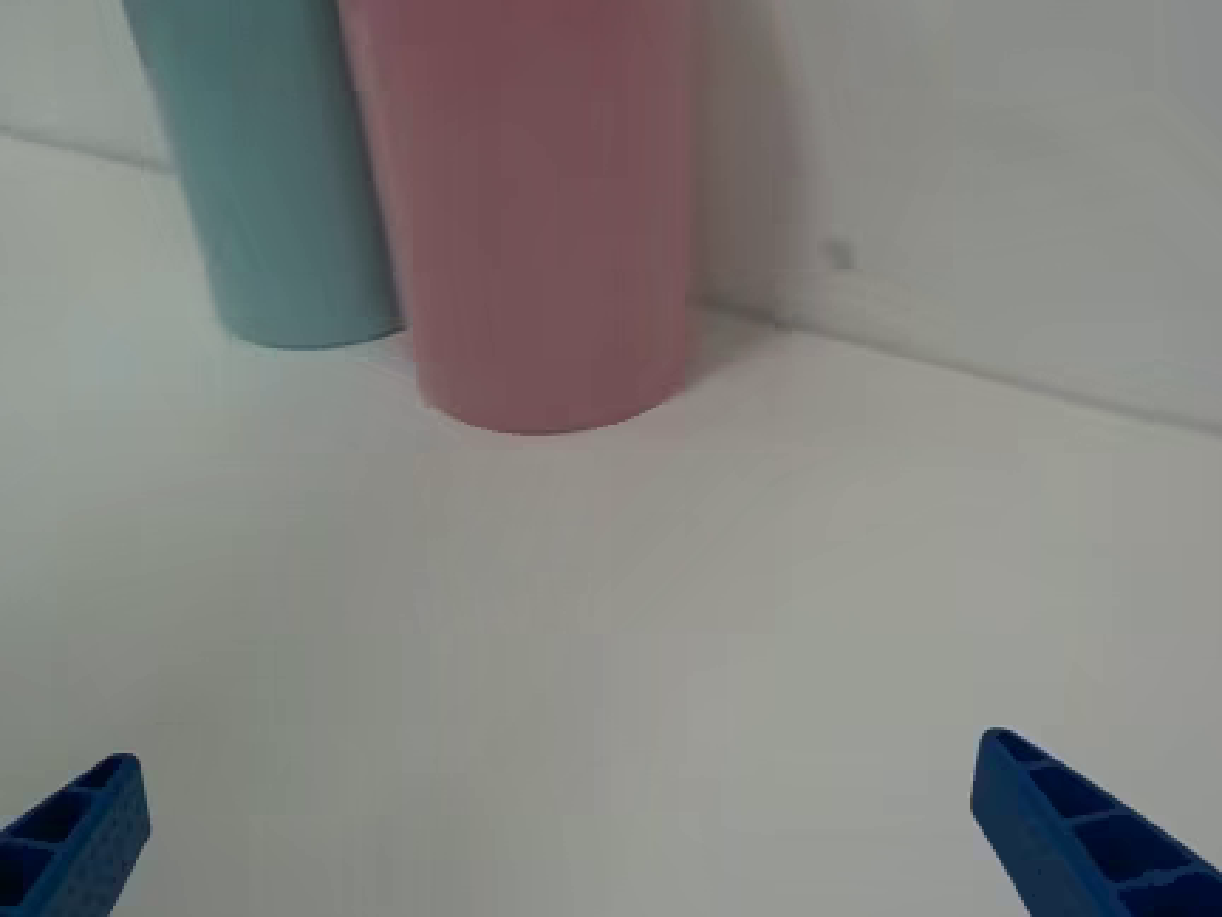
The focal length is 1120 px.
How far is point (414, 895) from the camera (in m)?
0.343
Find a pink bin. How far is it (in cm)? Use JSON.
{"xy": [524, 97], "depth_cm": 44.5}
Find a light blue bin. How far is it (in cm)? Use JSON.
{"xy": [233, 15], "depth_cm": 52.0}
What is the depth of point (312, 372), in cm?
60.9
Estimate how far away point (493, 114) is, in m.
0.451
